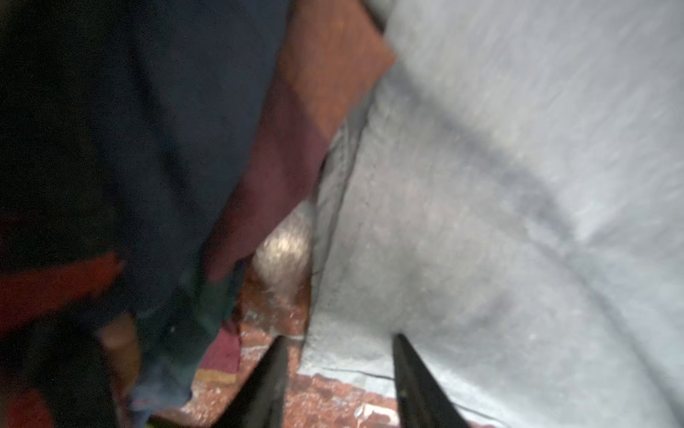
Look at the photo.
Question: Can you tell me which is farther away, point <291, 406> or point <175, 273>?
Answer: Point <291, 406>.

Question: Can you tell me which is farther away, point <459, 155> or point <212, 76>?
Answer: Point <459, 155>.

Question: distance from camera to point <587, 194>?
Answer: 6.6 centimeters.

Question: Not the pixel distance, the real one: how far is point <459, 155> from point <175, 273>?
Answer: 7.7 centimeters.

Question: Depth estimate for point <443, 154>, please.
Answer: 6.7 centimeters.

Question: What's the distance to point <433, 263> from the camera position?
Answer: 7.9 centimeters.

